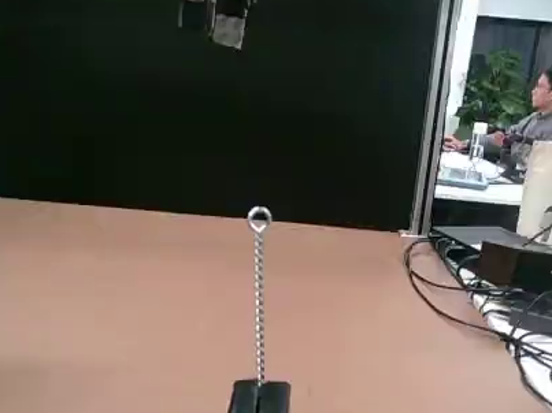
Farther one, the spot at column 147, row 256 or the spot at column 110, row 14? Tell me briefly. The spot at column 110, row 14 is further away.
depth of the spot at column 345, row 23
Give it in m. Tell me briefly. That's 1.22 metres.
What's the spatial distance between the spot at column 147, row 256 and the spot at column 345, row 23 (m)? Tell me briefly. Close to 0.68 metres.
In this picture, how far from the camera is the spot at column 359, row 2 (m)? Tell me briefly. It's about 1.20 metres away.
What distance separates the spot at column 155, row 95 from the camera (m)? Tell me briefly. Looks like 1.28 metres.
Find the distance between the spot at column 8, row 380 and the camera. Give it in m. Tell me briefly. The camera is 0.59 metres from the spot at column 8, row 380.
